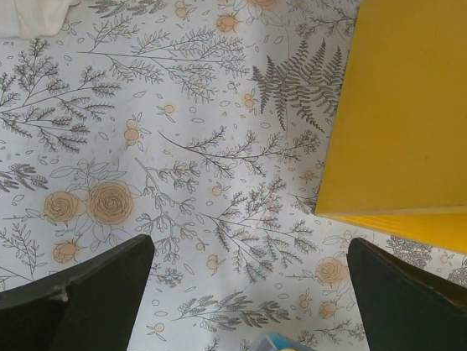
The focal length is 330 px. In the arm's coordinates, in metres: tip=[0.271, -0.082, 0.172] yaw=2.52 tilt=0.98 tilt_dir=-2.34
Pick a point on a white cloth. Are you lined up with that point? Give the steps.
White cloth: at (23, 18)
Where the gripper would land if lowered straight down: (211, 237)
Offset right in the image ≈ -0.158 m
Offset up in the image ≈ 0.180 m
Image right, in the arm's axes = (cos(yaw), sin(yaw)) = (cos(2.52), sin(2.52)) = (-0.813, 0.582)
Image up, in the arm's axes = (-sin(yaw), cos(yaw)) = (-0.582, -0.813)
Move = offset right · image right + offset up · image up = -0.158 · (-0.813, 0.582) + 0.180 · (-0.582, -0.813) = (0.024, -0.238) m
Target = tip + move = (0.271, -0.082) + (0.024, -0.238) = (0.295, -0.320) m
Length of the move = √(0.024² + (-0.238)²) = 0.239 m
Lined up (within 0.02 m)? 0.239 ≥ 0.02, so no
